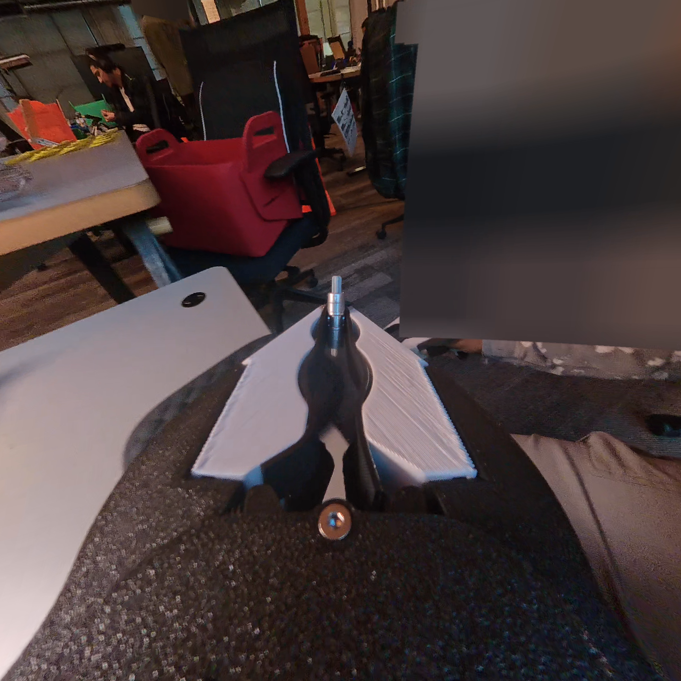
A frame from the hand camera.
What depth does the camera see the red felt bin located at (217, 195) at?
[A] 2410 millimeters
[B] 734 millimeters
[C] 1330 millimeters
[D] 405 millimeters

B

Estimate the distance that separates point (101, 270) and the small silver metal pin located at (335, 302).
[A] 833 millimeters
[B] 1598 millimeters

B

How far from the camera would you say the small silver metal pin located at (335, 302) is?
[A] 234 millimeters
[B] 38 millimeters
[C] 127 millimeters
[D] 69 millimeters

C

